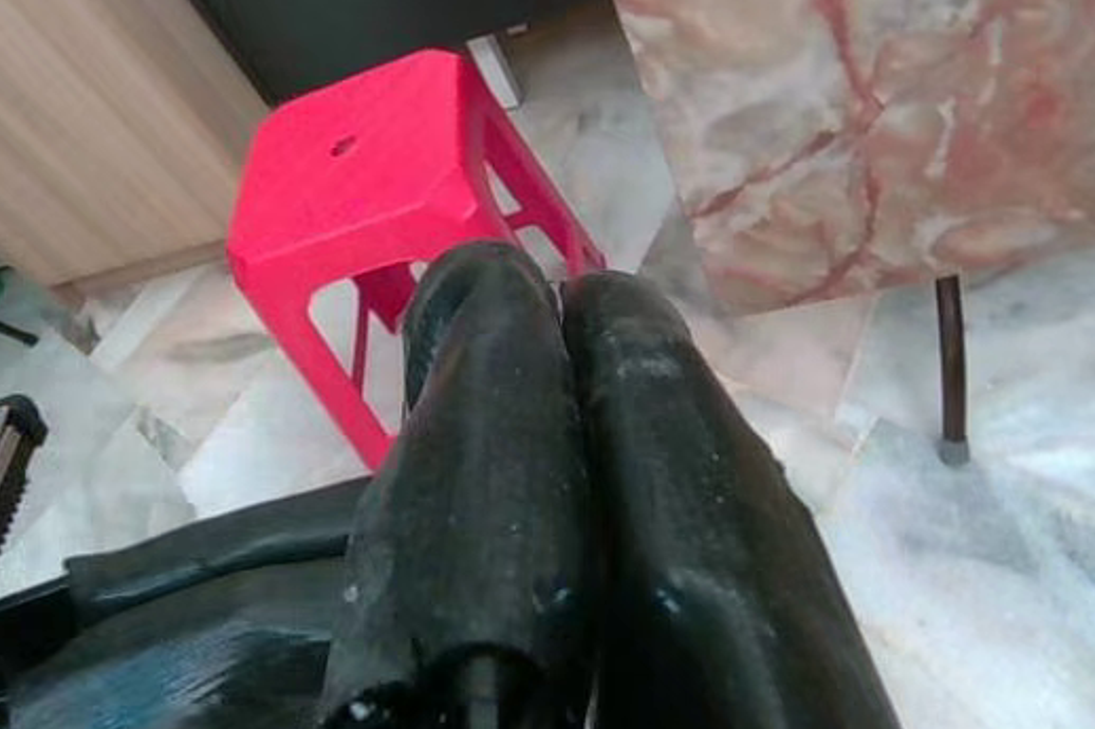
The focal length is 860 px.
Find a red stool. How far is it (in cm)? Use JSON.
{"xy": [364, 182], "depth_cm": 82.0}
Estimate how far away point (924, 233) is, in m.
0.705
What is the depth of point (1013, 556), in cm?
79.1
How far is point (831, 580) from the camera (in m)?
0.061
